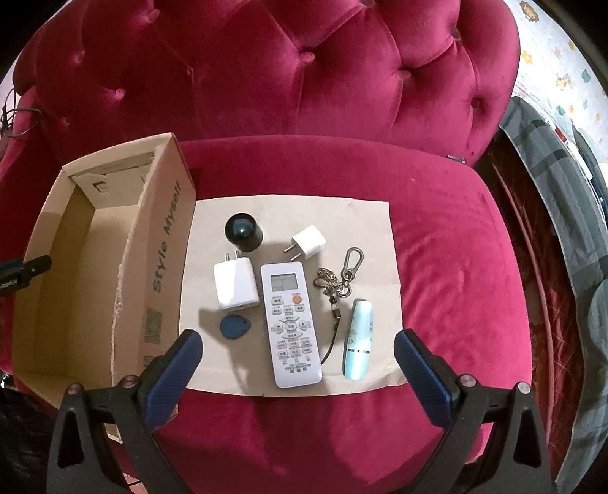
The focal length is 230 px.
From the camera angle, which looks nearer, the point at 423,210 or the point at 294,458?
the point at 294,458

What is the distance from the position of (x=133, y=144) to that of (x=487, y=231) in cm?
56.2

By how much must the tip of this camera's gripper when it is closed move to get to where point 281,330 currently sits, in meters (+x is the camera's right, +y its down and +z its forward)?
(-0.019, 0.032, 0.098)

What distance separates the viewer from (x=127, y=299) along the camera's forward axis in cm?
14.4

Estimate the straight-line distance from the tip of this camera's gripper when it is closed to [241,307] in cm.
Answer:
12.9

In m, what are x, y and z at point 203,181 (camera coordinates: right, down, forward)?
(-0.145, -0.123, 0.317)

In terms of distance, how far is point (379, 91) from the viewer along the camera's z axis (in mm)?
311

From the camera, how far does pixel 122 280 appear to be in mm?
139

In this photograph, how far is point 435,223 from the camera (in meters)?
0.32

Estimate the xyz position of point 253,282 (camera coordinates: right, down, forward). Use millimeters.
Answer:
(-48, 21, 242)

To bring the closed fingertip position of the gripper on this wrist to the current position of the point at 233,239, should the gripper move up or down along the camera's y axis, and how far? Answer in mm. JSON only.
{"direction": "up", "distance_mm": 62}

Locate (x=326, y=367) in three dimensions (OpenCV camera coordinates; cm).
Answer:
(2.9, 11.4, 23.4)

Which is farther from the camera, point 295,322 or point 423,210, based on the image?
point 423,210

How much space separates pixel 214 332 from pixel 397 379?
0.22 metres

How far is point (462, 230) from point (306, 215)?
0.865 ft

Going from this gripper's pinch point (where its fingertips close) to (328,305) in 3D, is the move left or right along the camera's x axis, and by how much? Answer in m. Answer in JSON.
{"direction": "right", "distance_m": 0.031}

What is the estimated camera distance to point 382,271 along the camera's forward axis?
0.28 m

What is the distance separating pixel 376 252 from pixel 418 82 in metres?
0.34

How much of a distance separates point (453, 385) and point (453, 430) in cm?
2.2

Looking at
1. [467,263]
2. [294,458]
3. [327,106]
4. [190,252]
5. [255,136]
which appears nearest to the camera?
[294,458]

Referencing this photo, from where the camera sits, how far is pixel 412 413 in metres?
0.22

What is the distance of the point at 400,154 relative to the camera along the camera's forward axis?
37.9cm

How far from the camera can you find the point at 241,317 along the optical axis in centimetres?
24.8

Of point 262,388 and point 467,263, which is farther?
point 467,263

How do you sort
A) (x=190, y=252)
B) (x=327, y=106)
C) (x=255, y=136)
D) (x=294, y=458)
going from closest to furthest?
1. (x=294, y=458)
2. (x=190, y=252)
3. (x=327, y=106)
4. (x=255, y=136)

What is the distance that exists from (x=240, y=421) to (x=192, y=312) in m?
0.14

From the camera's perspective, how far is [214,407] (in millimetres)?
208
